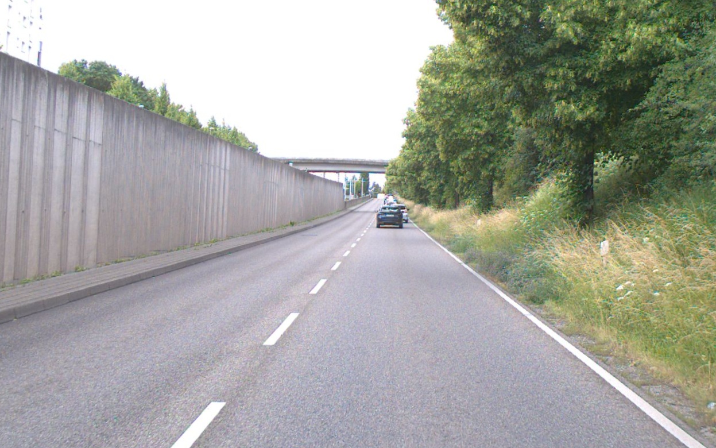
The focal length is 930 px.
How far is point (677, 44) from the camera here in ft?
55.1

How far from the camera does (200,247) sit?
28.0 meters

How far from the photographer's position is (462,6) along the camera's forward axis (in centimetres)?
1793

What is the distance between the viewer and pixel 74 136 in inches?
668

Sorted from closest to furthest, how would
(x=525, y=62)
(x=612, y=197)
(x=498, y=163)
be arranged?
(x=525, y=62) → (x=612, y=197) → (x=498, y=163)

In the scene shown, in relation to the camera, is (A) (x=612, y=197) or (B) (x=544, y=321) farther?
(A) (x=612, y=197)

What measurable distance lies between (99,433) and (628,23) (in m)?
14.1

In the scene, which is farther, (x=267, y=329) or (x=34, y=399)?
(x=267, y=329)

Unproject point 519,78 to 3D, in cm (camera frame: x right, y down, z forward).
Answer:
(329, -283, 1872)

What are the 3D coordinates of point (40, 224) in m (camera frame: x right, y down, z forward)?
(-5.22, 0.01, 15.60)

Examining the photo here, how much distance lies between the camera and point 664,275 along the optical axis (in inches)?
407

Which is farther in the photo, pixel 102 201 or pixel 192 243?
pixel 192 243

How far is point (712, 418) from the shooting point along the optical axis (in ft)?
22.5

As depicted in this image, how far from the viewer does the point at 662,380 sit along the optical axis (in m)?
8.48

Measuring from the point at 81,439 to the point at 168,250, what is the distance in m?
18.5

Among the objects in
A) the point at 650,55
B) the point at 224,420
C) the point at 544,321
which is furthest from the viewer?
the point at 650,55

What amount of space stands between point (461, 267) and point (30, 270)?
11.9 metres

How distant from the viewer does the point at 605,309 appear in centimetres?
1215

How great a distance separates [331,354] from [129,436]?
355cm

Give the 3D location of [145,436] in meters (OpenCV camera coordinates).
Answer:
(-1.42, 1.35, 6.33)

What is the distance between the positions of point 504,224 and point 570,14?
36.9ft

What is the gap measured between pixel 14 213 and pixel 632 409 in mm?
10563

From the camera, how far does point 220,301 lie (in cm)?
1491
